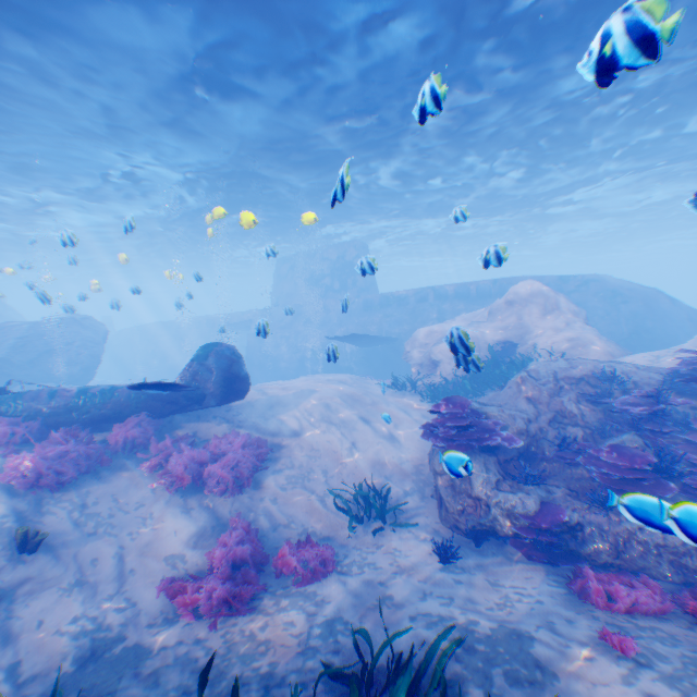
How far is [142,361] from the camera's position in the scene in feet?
111

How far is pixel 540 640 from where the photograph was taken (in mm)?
4395

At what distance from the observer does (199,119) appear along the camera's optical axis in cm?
1331

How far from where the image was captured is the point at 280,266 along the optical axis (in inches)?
1262

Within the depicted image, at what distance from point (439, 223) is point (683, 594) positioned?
30.5 meters

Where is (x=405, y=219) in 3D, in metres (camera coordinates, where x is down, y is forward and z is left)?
(-10.80, 29.17, -4.79)

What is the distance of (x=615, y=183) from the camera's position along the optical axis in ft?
77.3

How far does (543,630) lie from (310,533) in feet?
15.9

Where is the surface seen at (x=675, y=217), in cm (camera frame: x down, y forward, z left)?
(-1301, 3456, -3246)

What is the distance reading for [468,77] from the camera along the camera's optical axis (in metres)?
11.9

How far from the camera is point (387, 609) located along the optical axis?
5.39 metres

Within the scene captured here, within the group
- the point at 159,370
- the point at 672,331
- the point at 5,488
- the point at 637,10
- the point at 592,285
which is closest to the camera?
the point at 637,10

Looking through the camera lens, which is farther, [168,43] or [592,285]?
[592,285]

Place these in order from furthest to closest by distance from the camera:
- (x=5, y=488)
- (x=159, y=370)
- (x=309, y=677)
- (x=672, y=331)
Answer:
1. (x=159, y=370)
2. (x=672, y=331)
3. (x=5, y=488)
4. (x=309, y=677)

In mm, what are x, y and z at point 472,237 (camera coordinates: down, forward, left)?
(-12162, 38344, -13600)

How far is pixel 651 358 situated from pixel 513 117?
433 inches

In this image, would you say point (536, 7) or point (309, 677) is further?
point (536, 7)

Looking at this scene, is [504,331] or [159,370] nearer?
[504,331]

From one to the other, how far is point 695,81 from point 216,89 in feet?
56.9

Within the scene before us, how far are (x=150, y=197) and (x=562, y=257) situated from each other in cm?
6169

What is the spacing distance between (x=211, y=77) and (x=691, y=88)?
17.7 meters

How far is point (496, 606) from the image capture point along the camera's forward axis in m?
5.23

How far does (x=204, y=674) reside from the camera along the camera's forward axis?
3.39m
